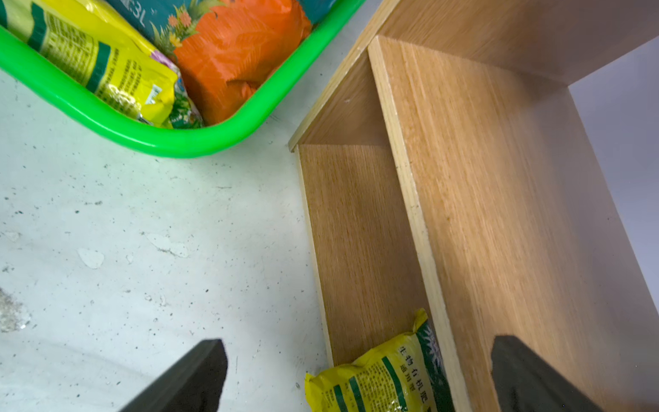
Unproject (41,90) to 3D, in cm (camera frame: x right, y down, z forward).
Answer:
(-15.5, -5.9, 16.8)

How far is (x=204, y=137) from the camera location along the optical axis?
0.646 ft

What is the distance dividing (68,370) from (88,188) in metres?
0.12

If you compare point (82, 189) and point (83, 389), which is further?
point (82, 189)

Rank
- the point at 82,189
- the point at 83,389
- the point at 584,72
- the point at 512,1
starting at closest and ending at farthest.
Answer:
the point at 512,1
the point at 83,389
the point at 82,189
the point at 584,72

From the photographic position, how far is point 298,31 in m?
0.24

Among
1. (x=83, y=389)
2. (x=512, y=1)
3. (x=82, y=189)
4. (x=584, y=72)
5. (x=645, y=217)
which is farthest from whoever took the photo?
(x=645, y=217)

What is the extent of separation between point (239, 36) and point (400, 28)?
12.2 cm

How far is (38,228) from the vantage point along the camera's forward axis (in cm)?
22.6

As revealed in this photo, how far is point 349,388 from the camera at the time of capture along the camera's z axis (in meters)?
0.25

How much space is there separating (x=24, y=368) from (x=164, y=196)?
12.9 cm

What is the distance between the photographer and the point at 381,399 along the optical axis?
0.25m

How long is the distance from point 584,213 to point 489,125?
123 mm

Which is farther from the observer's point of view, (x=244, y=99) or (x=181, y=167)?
(x=181, y=167)

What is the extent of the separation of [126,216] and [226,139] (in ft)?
0.37

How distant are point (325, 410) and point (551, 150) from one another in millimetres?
280

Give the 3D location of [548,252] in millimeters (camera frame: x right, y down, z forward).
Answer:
(157, 31, 192)

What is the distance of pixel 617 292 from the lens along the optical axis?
221mm

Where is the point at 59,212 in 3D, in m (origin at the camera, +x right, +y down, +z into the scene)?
(-0.198, 0.004, 0.233)

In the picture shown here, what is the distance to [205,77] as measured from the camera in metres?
0.23

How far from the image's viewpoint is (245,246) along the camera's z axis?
280 mm

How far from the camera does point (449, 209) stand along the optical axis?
0.16 metres

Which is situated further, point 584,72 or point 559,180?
point 584,72
